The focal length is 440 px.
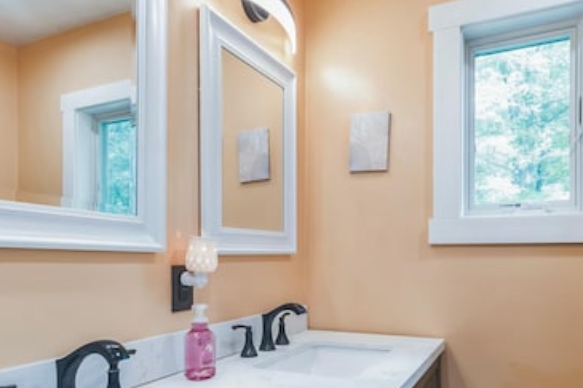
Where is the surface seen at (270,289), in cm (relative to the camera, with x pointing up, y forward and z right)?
(-36, 157, -7)

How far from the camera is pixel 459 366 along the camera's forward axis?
1485 mm

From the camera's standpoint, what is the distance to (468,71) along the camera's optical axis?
5.58ft

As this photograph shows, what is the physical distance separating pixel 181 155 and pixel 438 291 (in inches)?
40.0

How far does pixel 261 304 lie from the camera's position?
4.93ft

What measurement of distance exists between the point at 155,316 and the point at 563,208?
1.36 metres

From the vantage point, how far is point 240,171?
145 cm

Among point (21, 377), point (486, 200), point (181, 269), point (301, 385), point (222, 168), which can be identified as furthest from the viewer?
point (486, 200)

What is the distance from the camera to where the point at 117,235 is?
0.98 meters

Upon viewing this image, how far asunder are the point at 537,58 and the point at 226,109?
1.13m

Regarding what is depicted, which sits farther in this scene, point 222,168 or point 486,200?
point 486,200

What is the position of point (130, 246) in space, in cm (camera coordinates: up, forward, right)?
(-13, 100, -37)

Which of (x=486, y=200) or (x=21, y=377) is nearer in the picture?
(x=21, y=377)

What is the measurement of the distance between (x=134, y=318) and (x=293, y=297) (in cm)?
81

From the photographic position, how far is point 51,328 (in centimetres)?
83

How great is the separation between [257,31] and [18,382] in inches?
50.7

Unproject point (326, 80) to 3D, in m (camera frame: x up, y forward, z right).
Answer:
(0.46, 1.87, 0.15)

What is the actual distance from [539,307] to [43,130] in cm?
149

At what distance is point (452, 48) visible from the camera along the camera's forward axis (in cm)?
162

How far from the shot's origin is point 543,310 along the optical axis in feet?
4.56

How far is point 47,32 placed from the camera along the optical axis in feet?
2.99

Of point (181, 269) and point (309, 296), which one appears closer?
point (181, 269)

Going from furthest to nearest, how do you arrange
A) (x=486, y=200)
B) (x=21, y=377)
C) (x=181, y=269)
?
(x=486, y=200) → (x=181, y=269) → (x=21, y=377)
